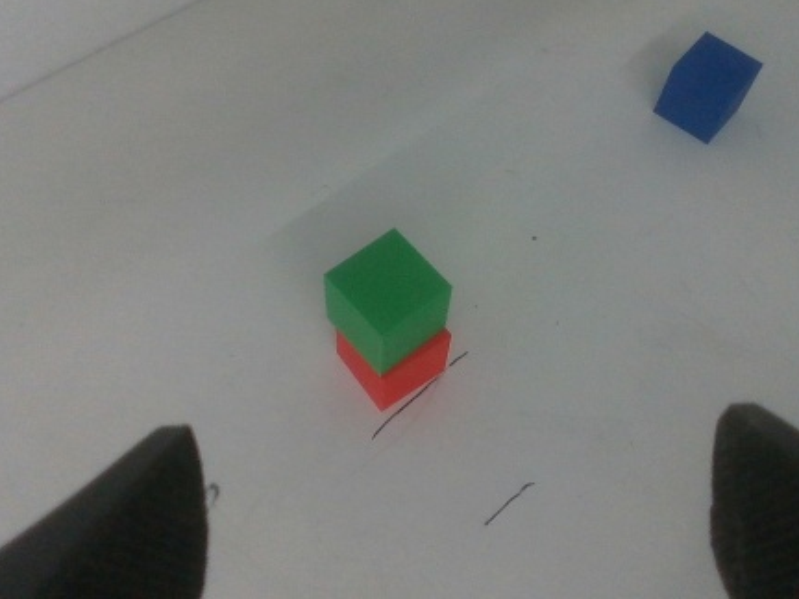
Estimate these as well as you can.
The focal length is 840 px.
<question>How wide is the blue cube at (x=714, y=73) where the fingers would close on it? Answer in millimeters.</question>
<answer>55 mm.</answer>
